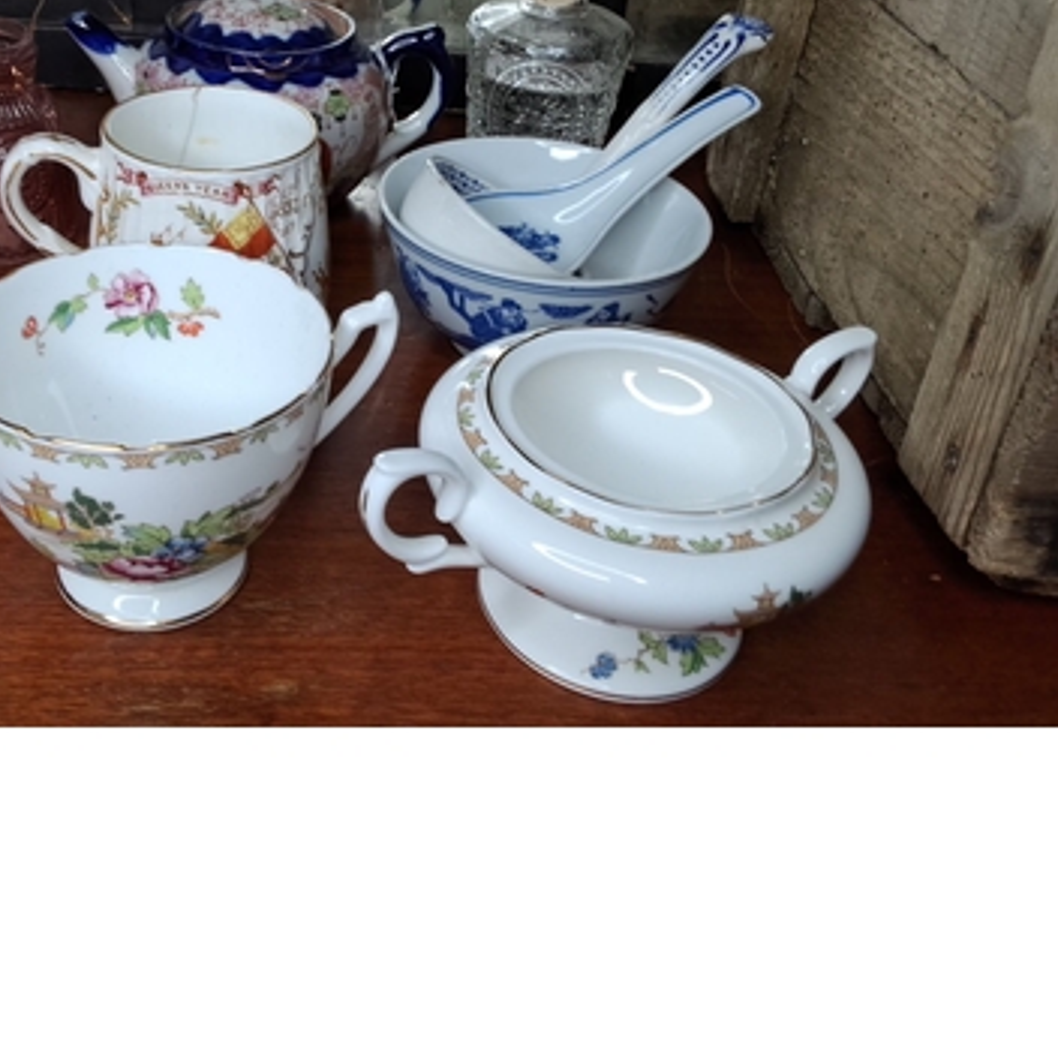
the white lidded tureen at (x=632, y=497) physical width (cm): 16
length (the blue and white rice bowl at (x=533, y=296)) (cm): 12
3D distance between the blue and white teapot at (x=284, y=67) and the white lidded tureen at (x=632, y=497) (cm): 26
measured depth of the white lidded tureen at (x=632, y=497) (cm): 65
